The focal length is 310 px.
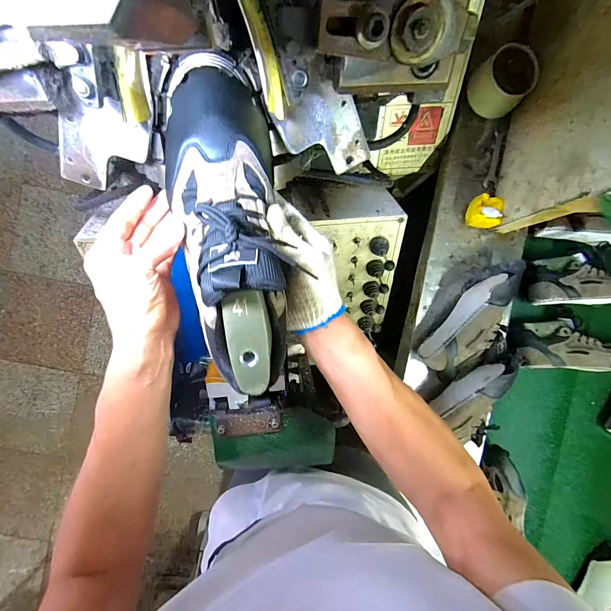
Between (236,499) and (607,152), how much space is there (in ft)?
2.617

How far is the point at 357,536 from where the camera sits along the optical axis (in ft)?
1.098

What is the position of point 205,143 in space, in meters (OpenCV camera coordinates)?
(-0.093, -0.150, 0.289)

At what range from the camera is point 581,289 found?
0.756 meters

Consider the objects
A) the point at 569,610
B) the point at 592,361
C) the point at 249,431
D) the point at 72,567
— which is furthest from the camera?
the point at 592,361

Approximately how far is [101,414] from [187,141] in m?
0.266

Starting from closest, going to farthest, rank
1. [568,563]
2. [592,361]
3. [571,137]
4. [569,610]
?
1. [569,610]
2. [571,137]
3. [592,361]
4. [568,563]

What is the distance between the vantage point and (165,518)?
4.650ft

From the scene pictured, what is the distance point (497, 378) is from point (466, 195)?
43.0 centimetres

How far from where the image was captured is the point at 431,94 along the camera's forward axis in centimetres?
33.6

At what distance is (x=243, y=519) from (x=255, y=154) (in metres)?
0.486

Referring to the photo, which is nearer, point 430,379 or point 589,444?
point 430,379

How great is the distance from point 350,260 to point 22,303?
141.7cm

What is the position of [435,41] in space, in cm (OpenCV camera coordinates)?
(9.9, -20.2, 24.4)

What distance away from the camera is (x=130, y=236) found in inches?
12.30

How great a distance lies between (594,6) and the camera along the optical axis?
582mm

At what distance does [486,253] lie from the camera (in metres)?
0.767

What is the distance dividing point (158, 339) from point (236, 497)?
0.343 metres

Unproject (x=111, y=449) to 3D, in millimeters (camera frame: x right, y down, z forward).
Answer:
(-185, 137, 291)

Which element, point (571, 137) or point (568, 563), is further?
point (568, 563)

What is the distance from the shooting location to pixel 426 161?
814mm

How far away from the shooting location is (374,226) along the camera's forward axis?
2.133 ft

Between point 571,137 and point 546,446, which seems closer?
point 571,137
